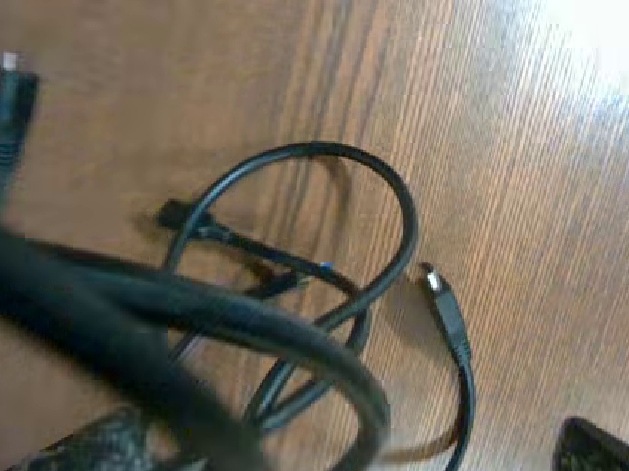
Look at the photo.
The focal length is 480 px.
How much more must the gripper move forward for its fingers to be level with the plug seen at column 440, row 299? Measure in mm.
124
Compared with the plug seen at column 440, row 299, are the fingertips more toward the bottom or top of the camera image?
bottom
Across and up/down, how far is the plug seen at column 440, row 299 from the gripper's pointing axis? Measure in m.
right by 0.038, down by 0.039
